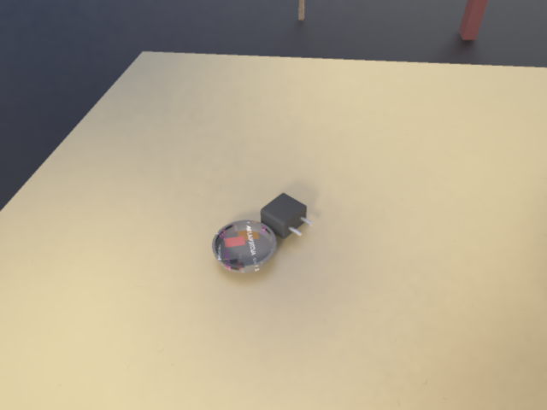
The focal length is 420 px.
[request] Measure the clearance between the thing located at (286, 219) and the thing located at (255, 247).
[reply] 0.2 inches
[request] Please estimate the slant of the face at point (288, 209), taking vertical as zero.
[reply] 90 degrees
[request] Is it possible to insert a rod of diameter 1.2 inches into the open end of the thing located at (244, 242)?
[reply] Yes
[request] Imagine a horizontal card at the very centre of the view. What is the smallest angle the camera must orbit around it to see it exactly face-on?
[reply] 47 degrees
